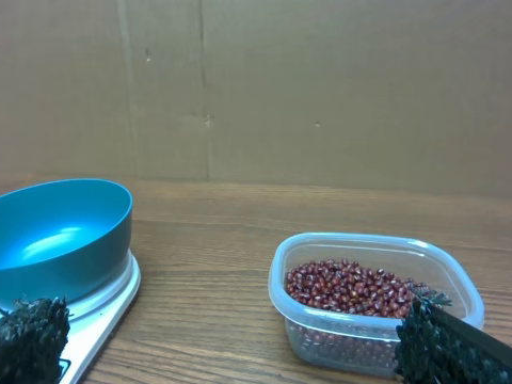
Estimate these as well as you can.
Is the gripper to the left of the white scale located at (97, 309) in the image?
nope
depth of the white scale
No need to be exact. Reply in plain English.
The z-distance from the camera to the white scale is 32cm.
Can you see if the blue bowl located at (35, 245) is left of the fingertips?
yep
Guess how far the blue bowl located at (35, 245) is from the lens. No need to be exact. Reply in plain English.
From where the picture was taken, the blue bowl located at (35, 245) is about 39cm away.
